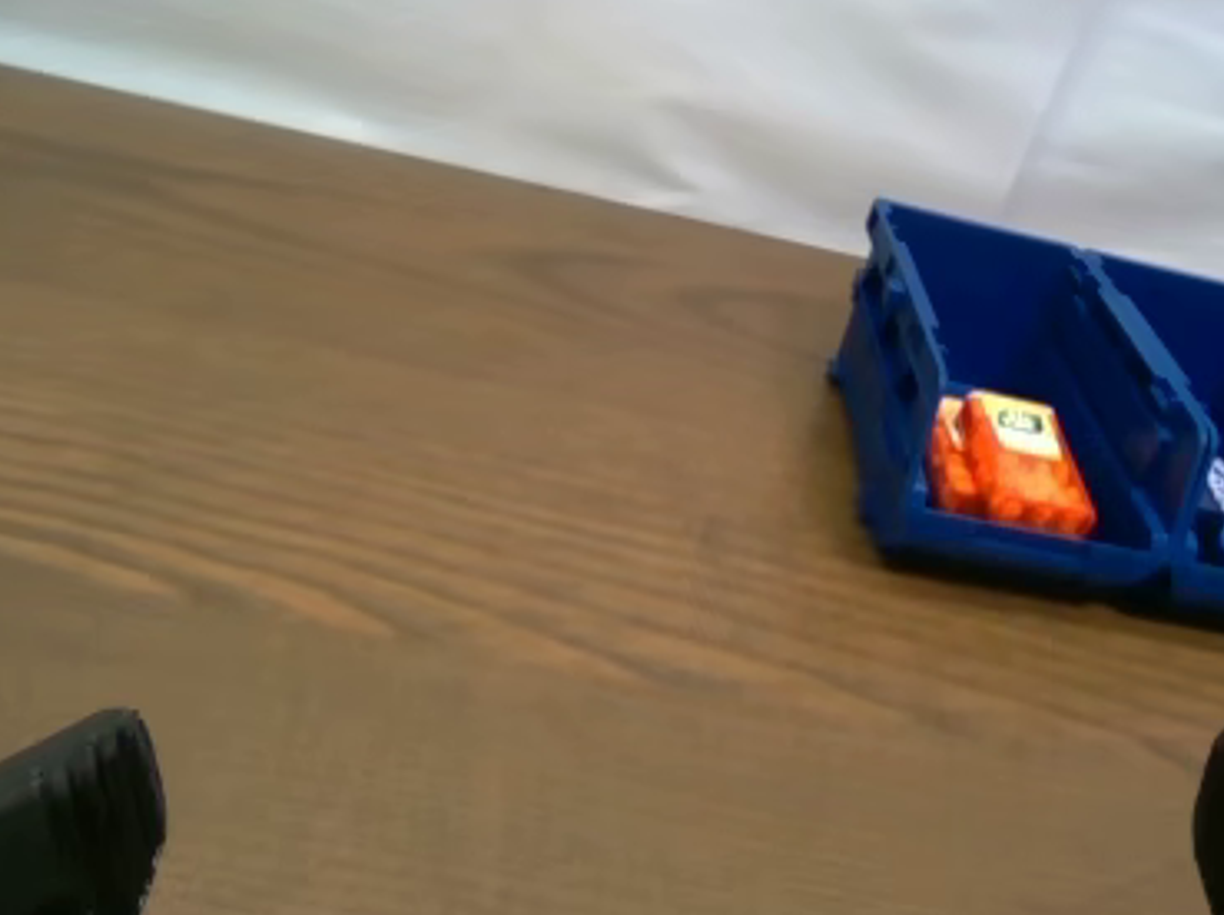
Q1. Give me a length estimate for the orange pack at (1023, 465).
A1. 53 mm

